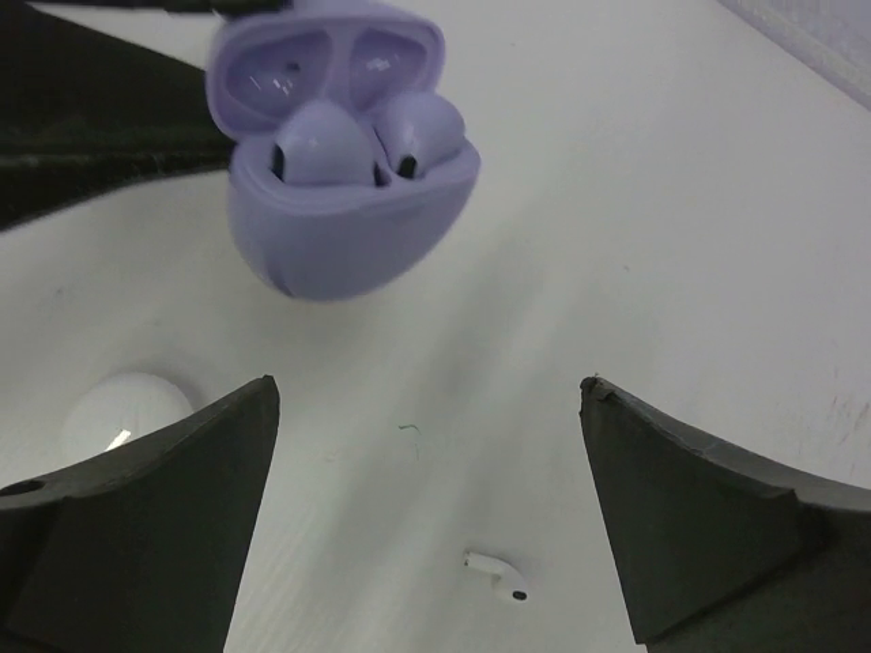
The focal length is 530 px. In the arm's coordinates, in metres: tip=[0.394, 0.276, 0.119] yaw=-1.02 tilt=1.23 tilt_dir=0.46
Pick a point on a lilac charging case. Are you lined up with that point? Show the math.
Lilac charging case: at (324, 244)
Going straight down, the gripper lands at: (377, 436)
Error right in the image: about -0.032 m
Error up in the image: about 0.007 m
Image right, in the arm's axes = (cos(yaw), sin(yaw)) = (cos(-1.02), sin(-1.02)) = (0.523, -0.852)
Image up, in the arm's axes = (-sin(yaw), cos(yaw)) = (0.852, 0.523)
Move = error right * image right + error up * image up = -0.032 * (0.523, -0.852) + 0.007 * (0.852, 0.523) = (-0.011, 0.031) m
Goal = tip + move = (0.394, 0.276) + (-0.011, 0.031) = (0.383, 0.307) m
Distance to move = sqrt((-0.011)^2 + 0.031^2) = 0.033 m
Lined up (within 0.02 m)? 0.033 >= 0.02, so no
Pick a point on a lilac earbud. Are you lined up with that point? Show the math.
Lilac earbud: at (418, 128)
Going straight down, the gripper lands at: (377, 436)
Error right in the image: about -0.018 m, after correcting for the viewing angle (in raw pixels, the point is right of the landing spot)
Error up in the image: about 0.030 m
Image right, in the arm's axes = (cos(yaw), sin(yaw)) = (cos(-1.02), sin(-1.02)) = (0.523, -0.852)
Image up, in the arm's axes = (-sin(yaw), cos(yaw)) = (0.852, 0.523)
Move = error right * image right + error up * image up = -0.018 * (0.523, -0.852) + 0.030 * (0.852, 0.523) = (0.016, 0.031) m
Goal = tip + move = (0.394, 0.276) + (0.016, 0.031) = (0.410, 0.307) m
Distance to move = sqrt(0.016^2 + 0.031^2) = 0.035 m
Lined up (within 0.02 m)? 0.035 >= 0.02, so no
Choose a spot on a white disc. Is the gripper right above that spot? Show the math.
White disc: at (134, 404)
Going straight down, the gripper lands at: (377, 436)
Error right in the image: about -0.105 m
Error up in the image: about 0.011 m
Image right, in the arm's axes = (cos(yaw), sin(yaw)) = (cos(-1.02), sin(-1.02)) = (0.523, -0.852)
Image up, in the arm's axes = (-sin(yaw), cos(yaw)) = (0.852, 0.523)
Move = error right * image right + error up * image up = -0.105 * (0.523, -0.852) + 0.011 * (0.852, 0.523) = (-0.046, 0.095) m
Goal = tip + move = (0.394, 0.276) + (-0.046, 0.095) = (0.348, 0.371) m
Distance to move = sqrt((-0.046)^2 + 0.095^2) = 0.106 m
Lined up (within 0.02 m)? 0.106 >= 0.02, so no
